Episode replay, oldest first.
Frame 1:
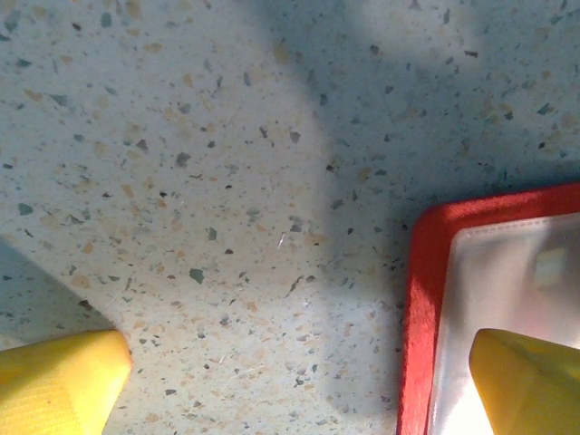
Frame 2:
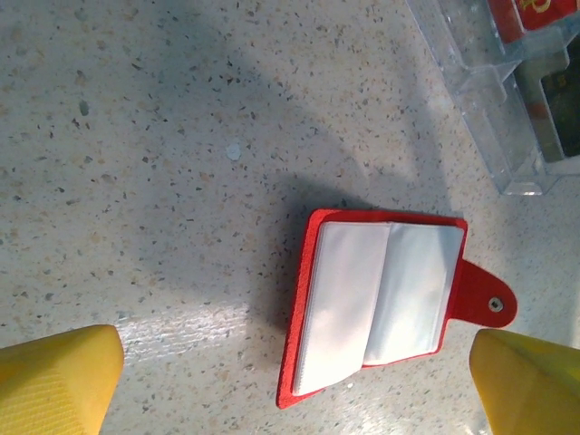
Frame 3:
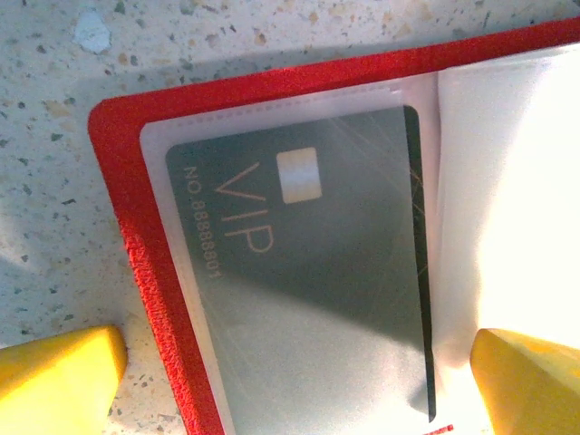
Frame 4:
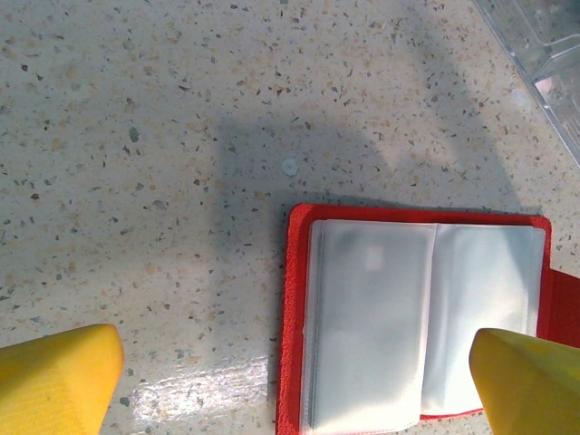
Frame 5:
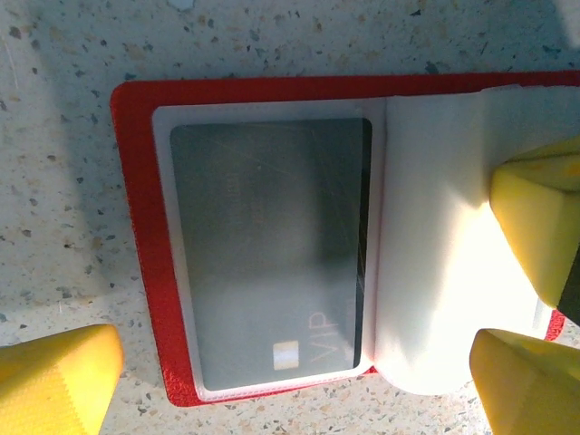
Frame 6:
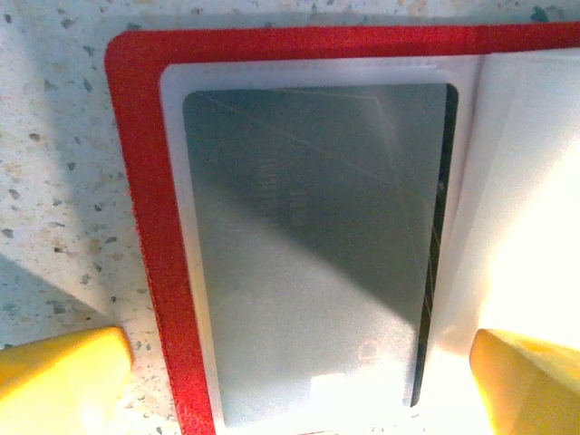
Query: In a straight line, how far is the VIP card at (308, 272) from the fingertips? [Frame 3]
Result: 0.025 m
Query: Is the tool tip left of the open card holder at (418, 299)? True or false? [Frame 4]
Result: true
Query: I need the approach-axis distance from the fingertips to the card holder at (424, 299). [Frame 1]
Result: 0.008 m
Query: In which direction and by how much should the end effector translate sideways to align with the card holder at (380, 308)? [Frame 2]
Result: right: 0.055 m
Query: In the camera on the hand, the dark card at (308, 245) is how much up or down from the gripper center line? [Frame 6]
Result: up: 0.029 m
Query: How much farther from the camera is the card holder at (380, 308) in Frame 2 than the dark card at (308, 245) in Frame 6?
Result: 0.144 m
